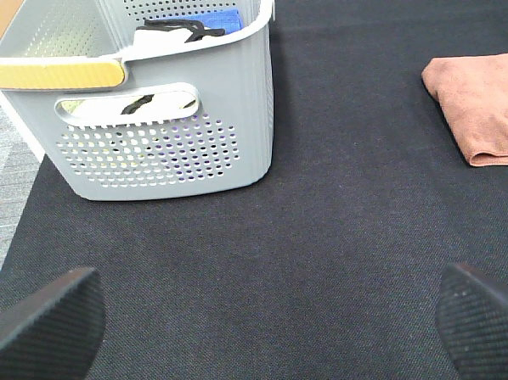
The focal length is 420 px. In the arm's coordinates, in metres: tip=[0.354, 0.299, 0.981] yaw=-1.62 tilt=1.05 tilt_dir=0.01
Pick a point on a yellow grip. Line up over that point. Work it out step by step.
Yellow grip: at (64, 72)
Spot straight below the gripper: below the picture
Gap right in the picture ~ -0.162 m
Gap up in the picture ~ 0.216 m
Picture right, in the arm's axes = (cos(yaw), sin(yaw)) = (cos(-1.62), sin(-1.62)) = (-0.049, -0.999)
Picture up, in the arm's axes = (-sin(yaw), cos(yaw)) = (0.999, -0.049)
Move = gap right * picture right + gap up * picture up = -0.162 * (-0.049, -0.999) + 0.216 * (0.999, -0.049) = (0.224, 0.151) m
Target = tip + move = (0.354, 0.299) + (0.224, 0.151) = (0.578, 0.450) m
Distance to move = sqrt(0.224**2 + 0.151**2) = 0.270 m
Lined up before moving (within 0.02 m)? 0.270 >= 0.02, so no
